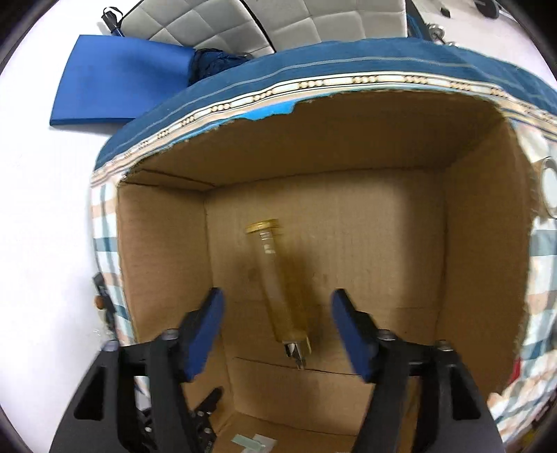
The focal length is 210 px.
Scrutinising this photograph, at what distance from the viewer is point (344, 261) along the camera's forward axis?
0.182 m

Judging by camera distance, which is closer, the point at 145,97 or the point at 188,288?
the point at 188,288

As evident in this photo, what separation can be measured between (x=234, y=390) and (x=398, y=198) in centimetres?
31.5

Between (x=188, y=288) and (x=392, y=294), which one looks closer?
(x=392, y=294)

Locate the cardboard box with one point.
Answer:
[487, 244]

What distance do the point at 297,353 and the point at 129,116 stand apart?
2.211ft

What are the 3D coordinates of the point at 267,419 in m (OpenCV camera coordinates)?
(-0.013, 0.269, 0.232)

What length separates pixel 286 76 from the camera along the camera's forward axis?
0.183 metres

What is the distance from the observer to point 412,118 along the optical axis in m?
0.081

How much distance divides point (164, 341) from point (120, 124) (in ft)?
2.211

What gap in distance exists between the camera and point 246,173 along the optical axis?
0.590 ft

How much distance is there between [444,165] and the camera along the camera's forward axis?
13.2 centimetres

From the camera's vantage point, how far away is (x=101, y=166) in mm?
345

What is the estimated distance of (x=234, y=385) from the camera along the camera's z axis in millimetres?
246

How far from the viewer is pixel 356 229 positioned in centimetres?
17.6

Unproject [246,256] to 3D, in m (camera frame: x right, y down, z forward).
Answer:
(-0.031, 0.020, 0.218)

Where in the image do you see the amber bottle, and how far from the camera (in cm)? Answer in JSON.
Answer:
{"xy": [283, 291], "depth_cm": 18.8}

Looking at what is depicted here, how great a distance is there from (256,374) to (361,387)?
0.129 meters

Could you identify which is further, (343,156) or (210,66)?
(210,66)
